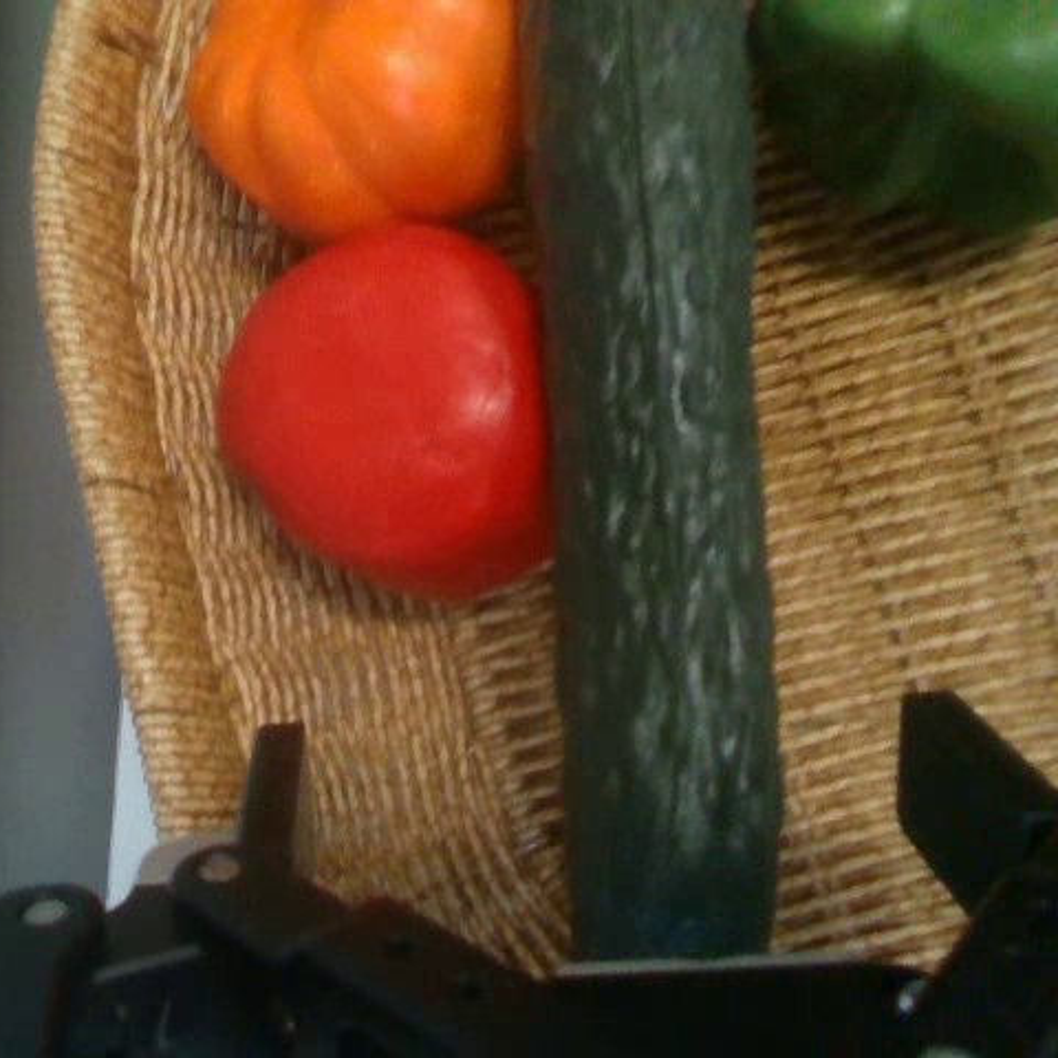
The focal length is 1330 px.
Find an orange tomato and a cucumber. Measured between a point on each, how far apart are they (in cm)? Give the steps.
Orange tomato: pixel (353, 98), depth ≈ 24.9 cm
Cucumber: pixel (662, 508), depth ≈ 21.0 cm
Difference across the image ≈ 9.1 cm
Depth difference = 24.9 - 21.0 = 3.9 cm
Distance = sqrt(difference across the image^2 + depth difference^2) = sqrt(9.1^2 + 3.9^2) = 9.9 cm
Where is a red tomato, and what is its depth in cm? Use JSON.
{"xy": [389, 408], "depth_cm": 23.9}
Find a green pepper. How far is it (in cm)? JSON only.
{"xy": [926, 89], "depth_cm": 23.3}
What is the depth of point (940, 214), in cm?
26.4
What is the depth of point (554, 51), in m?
0.229
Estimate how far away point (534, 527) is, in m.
0.243
